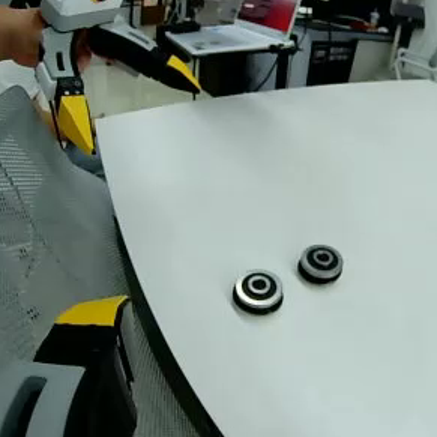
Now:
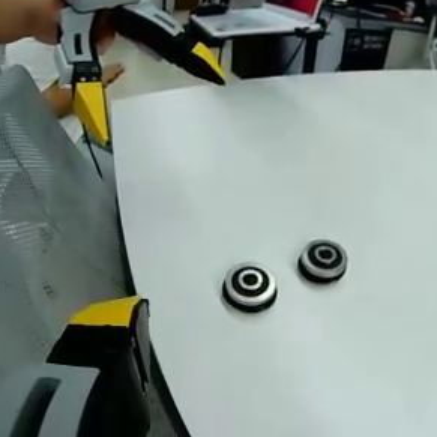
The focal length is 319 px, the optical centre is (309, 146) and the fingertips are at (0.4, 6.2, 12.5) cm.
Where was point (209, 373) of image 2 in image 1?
[229, 373]
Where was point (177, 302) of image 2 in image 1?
[192, 308]
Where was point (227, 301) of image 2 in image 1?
[238, 305]
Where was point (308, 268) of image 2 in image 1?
[308, 270]
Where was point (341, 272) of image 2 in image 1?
[338, 273]
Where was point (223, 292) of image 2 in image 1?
[233, 296]
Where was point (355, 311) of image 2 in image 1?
[354, 310]
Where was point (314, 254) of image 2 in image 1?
[313, 258]
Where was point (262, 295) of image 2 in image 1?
[271, 298]
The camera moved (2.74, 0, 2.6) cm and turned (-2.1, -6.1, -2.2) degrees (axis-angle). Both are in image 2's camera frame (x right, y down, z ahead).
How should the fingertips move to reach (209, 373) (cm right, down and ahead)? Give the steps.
Same point in image 1: (229, 373)
Lens distortion: too large to triangulate
Estimated depth ≈ 18.0 cm
Right of the camera ≈ -7.3 cm
Down from the camera ≈ 16.4 cm
From the fingertips = (right, down, depth) − fingertips = (-7.3, 16.4, 18.0) − (0.4, 6.2, 12.5) = (-7.7, 10.2, 5.5) cm
Between the fingers? no
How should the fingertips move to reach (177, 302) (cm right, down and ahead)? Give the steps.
Same point in image 1: (192, 308)
Lens distortion: large, but it mostly cancels out here
With the camera's turn undone = (192, 308) rotated by (2.1, 6.1, 2.2) degrees = (225, 285)
Shift in x = 225 − 177 = 48 px
Pixels from centre = 225 − 309 = -84 px
Depth = (focal length × move right − pixels from centre × move ahead) / shift = (319 × 2.74 − (-84) × 2.6) / 48 = (874.06 − (-218.4)) / 48 = 1092.46 / 48 = 22.8 cm
Right of the camera ≈ -11.0 cm
Down from the camera ≈ 13.1 cm
From the fingertips = (right, down, depth) − fingertips = (-11.0, 13.1, 22.8) − (0.4, 6.2, 12.5) = (-11.4, 6.9, 10.3) cm
Between the fingers? no
